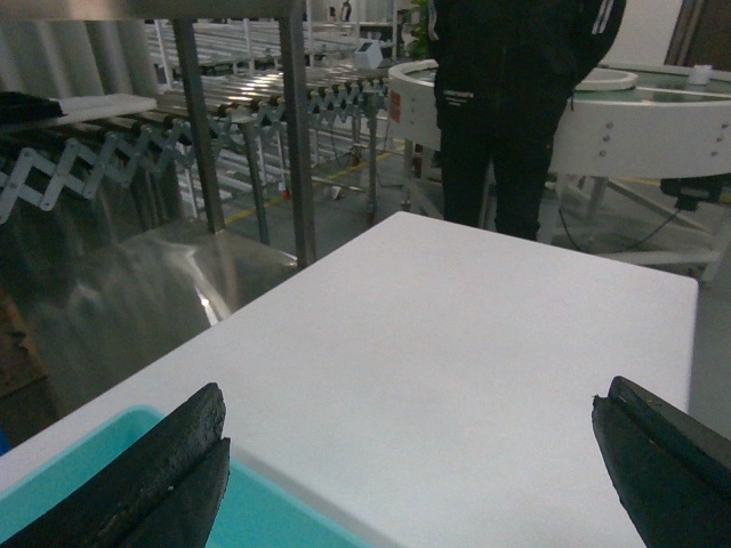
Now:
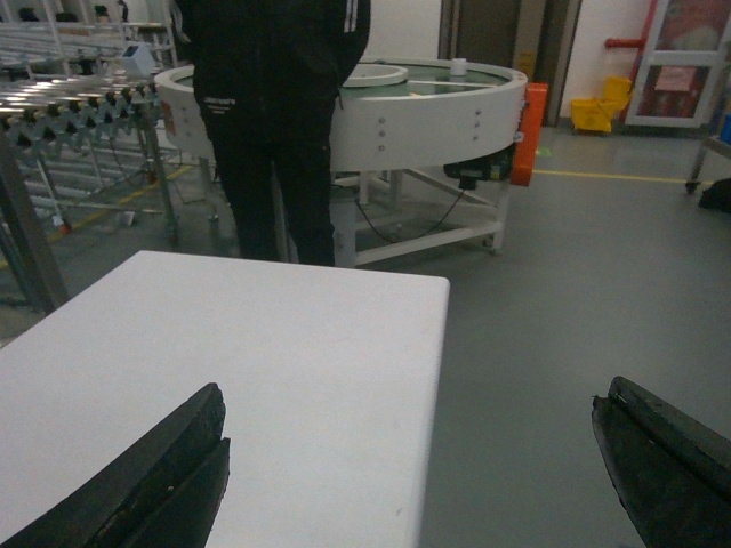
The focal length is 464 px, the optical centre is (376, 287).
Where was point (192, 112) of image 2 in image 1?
[421, 103]
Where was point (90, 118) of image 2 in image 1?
[331, 102]
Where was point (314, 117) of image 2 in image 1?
[545, 115]
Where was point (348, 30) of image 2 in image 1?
[596, 32]
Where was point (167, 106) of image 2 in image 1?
[397, 96]
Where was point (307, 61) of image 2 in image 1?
[551, 60]
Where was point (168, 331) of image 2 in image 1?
[431, 279]
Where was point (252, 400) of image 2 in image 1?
[513, 345]
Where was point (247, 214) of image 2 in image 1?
[457, 200]
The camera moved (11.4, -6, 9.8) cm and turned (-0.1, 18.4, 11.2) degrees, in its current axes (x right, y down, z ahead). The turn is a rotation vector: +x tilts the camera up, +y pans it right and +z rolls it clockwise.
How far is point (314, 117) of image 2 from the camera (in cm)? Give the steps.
Match in image 1: (545, 115)
Lens distortion: small
Without the rotation = (545, 115) rotated by (0.1, -18.4, -11.2) degrees = (356, 109)
Shift in x = 356 − 314 = 42 px
Pixels from centre = 356 − 376 = -20 px
Depth = (focal length × move right − pixels from centre × move ahead) / shift = (464 × 11.4 − (-20) × 9.8) / 42 = (5289.6 − (-196)) / 42 = 5485.6 / 42 = 130.6 cm
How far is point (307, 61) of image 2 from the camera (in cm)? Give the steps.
Match in image 1: (551, 60)
Lens distortion: small
Without the rotation = (551, 60) rotated by (0.1, -18.4, -11.2) degrees = (351, 56)
Shift in x = 351 − 307 = 44 px
Pixels from centre = 351 − 376 = -25 px
Depth = (focal length × move right − pixels from centre × move ahead) / shift = (464 × 11.4 − (-25) × 9.8) / 44 = (5289.6 − (-245)) / 44 = 5534.6 / 44 = 125.8 cm
